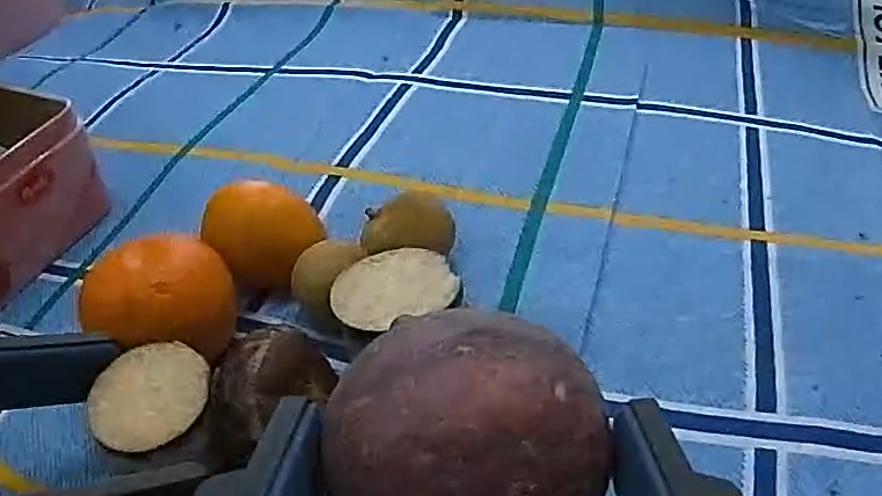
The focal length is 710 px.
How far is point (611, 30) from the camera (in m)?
0.347
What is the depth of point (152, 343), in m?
0.163
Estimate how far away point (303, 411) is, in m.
0.110
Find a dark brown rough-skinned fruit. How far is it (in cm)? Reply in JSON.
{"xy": [465, 438], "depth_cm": 9.8}
